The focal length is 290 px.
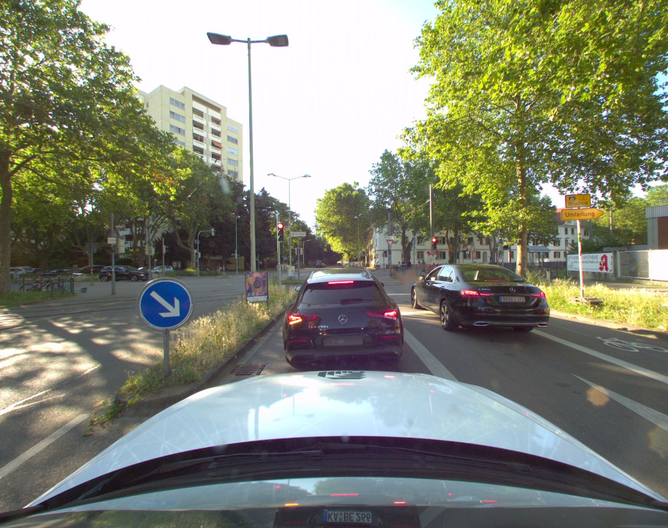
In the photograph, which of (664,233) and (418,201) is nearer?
(664,233)

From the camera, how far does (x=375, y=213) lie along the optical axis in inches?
1749

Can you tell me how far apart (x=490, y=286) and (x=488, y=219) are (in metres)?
10.4

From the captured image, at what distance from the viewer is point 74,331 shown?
24.1 feet

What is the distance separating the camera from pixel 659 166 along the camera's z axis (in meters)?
12.0

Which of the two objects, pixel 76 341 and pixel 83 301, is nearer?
pixel 76 341

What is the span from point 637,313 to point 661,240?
20.1 meters

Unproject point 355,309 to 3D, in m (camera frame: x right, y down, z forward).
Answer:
(0.27, 0.57, 3.67)

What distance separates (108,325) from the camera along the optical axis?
7973 millimetres

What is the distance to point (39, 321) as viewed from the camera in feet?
28.9

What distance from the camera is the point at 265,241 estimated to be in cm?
5820

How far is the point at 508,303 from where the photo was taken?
17.3ft

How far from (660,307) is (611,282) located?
12.0 meters

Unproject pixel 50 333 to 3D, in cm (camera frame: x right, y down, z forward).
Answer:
(-697, 170, 715)

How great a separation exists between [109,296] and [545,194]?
2497 inches

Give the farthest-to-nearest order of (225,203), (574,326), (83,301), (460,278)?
(225,203) > (83,301) > (574,326) > (460,278)

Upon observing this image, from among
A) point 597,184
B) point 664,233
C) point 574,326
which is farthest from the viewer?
point 664,233

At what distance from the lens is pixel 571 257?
22.4 meters

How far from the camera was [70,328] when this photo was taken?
306 inches

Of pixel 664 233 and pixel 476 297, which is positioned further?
pixel 664 233

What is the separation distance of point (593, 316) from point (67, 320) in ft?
49.3

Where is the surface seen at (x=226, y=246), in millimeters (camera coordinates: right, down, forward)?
(-20146, -3171, 53912)

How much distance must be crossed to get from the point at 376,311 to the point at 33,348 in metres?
6.99
